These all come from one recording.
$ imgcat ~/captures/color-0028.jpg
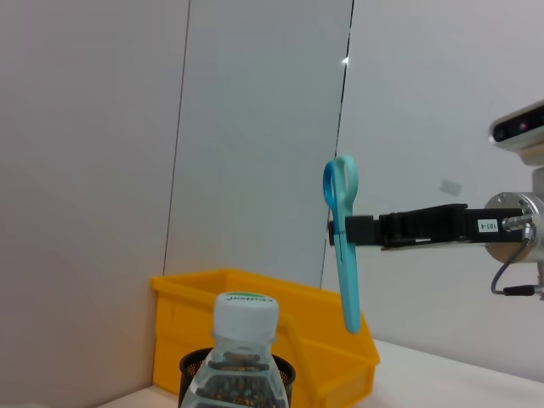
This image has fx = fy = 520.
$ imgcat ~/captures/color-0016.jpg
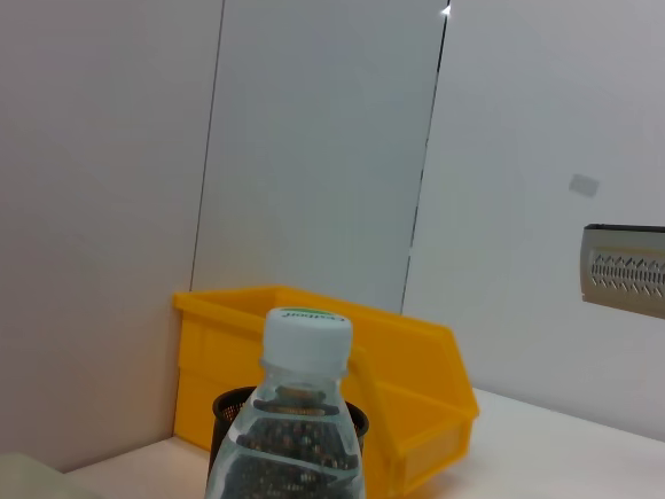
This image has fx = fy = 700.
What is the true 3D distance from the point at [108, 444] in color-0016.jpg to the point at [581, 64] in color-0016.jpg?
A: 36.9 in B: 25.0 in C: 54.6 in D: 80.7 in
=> B
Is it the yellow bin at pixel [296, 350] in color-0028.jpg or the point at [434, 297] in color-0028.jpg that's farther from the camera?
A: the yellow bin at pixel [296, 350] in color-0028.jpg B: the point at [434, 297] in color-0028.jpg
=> B
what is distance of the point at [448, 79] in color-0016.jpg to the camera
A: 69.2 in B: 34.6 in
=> B
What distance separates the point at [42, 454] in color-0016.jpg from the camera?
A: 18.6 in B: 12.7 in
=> A
